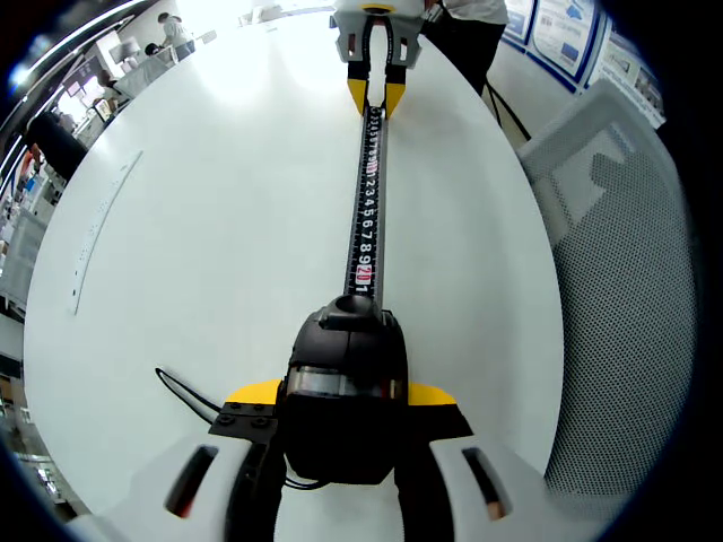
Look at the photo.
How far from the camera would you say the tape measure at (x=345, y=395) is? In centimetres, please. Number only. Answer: 6.5
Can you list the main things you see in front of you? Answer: I see a black tape measure pulled open, a white ruler, a black cord, a white table, a second gripper, a grey mesh chair and people in the background.
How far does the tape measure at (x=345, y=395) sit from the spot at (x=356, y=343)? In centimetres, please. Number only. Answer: 1.8
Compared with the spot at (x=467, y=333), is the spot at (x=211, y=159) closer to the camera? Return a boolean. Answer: false
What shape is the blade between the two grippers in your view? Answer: It is a long, straight, narrow strip.
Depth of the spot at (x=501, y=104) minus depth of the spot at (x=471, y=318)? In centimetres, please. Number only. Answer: 126.9
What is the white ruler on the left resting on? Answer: The white table.
